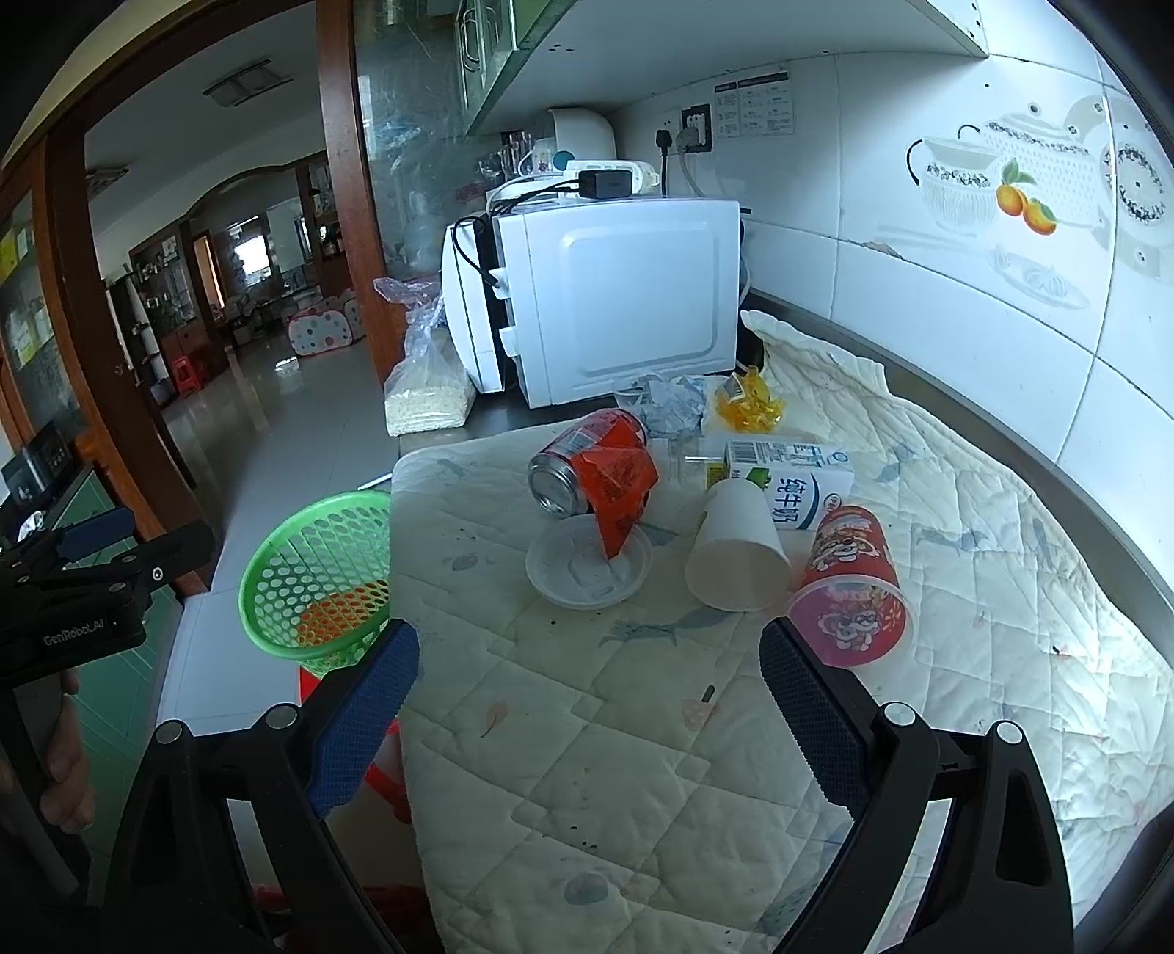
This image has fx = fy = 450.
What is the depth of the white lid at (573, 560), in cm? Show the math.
Real span ≈ 9.5 cm
Endpoints: (529, 549), (645, 579)
Span in the image = √((645 - 529)² + (579 - 549)²) = 120 px
Distance = focal length · real span / span in the image = 450 · 9.5 / 120 = 35.6 cm
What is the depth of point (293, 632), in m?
0.529
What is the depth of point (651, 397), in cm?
44.2
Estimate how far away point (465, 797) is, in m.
0.219
